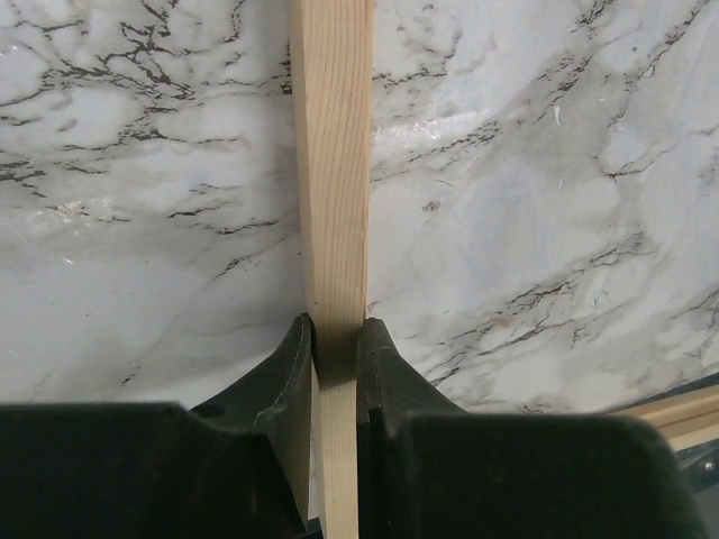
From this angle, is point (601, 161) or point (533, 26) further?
point (601, 161)

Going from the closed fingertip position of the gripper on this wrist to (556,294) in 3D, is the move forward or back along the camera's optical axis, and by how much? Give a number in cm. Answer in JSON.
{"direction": "forward", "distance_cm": 3.8}

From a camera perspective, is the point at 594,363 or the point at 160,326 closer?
the point at 160,326

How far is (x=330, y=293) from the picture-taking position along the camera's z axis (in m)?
0.13

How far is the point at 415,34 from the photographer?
118 millimetres

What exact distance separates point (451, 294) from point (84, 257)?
12.1 centimetres

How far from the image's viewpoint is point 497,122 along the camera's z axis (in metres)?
0.14

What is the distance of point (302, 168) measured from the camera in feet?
0.40

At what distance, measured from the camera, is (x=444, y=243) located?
0.509ft

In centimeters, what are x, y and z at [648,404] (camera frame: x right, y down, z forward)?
(17.0, 7.7, 25.8)

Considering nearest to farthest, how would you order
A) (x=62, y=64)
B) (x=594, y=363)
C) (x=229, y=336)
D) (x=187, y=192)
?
1. (x=62, y=64)
2. (x=187, y=192)
3. (x=229, y=336)
4. (x=594, y=363)

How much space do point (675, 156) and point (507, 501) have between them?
0.621ft

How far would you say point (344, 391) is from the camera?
0.15 m

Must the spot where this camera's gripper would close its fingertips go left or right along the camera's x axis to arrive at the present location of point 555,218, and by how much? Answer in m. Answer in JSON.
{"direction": "right", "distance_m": 0.079}

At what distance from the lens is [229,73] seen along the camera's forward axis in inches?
4.29

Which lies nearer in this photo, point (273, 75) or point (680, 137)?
point (273, 75)

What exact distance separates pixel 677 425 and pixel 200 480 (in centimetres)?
30.3

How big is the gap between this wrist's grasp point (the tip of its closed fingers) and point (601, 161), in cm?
11.2

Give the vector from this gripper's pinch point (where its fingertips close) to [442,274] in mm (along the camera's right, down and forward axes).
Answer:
(36, -19, 13)

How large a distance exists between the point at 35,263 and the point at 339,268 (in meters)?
0.08

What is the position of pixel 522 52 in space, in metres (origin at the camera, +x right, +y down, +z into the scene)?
(0.048, -0.066, 0.130)

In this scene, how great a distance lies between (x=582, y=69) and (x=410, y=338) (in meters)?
0.11

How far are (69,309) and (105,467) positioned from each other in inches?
4.56

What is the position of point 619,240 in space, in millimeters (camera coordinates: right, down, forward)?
(108, -14, 183)

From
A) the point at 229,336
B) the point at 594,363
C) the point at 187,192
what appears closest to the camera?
the point at 187,192

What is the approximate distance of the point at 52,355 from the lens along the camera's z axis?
0.13 meters

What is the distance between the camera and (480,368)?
195 millimetres
